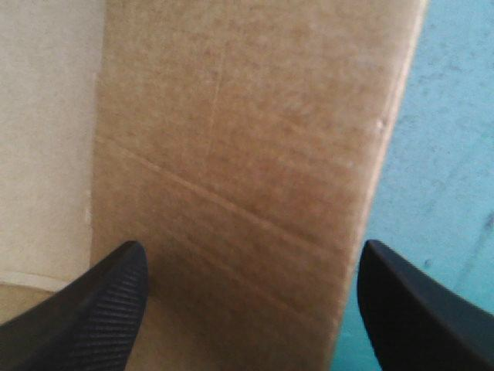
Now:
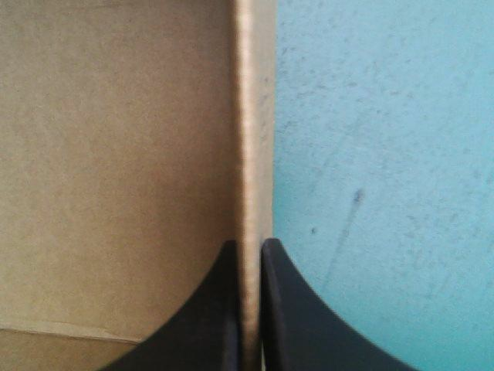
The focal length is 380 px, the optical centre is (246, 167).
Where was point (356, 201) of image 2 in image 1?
[488, 226]
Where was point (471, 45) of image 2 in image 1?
out of view
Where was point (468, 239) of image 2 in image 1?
out of view
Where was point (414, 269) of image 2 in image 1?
out of view
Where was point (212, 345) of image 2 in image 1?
on the gripper
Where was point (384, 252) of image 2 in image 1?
out of view
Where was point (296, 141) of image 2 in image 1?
[412, 144]
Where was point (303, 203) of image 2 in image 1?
[416, 227]
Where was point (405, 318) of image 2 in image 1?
out of view
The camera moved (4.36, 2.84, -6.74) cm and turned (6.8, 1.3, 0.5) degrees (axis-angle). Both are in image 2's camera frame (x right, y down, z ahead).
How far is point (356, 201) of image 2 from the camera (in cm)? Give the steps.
Match in image 1: (488, 226)
Lens distortion: small
With the camera's turn undone = (488, 226) rotated by (-6.8, -1.3, -0.5) degrees = (483, 270)
Shift in x = 483 - 356 = 127 px
Pixels from centre = 483 - 246 = 237 px
Depth = (focal length × move right - pixels from centre × move ahead) / shift = (380 × 4.36 - 237 × (-6.74)) / 127 = (1656.8 - (-1597.38)) / 127 = 3254.18 / 127 = 25.6 cm
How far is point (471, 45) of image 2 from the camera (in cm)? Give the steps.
Match in image 1: out of view, so can't triangulate
Estimated depth ≈ 25.2 cm
